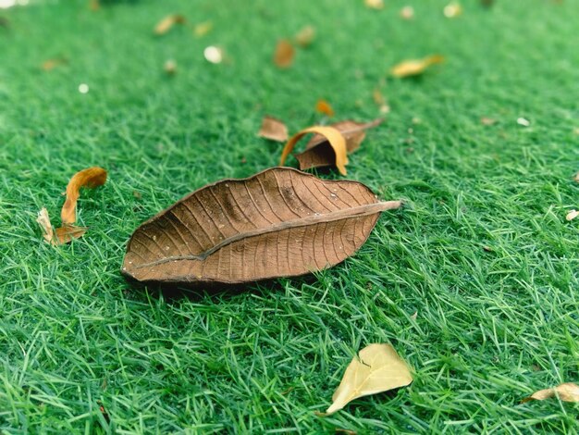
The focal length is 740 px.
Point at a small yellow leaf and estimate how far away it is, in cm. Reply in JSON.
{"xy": [371, 375], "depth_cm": 33.0}
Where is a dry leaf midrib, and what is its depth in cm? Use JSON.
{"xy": [285, 227], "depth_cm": 36.9}
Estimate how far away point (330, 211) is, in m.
0.380
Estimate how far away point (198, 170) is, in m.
0.458
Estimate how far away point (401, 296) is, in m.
0.362
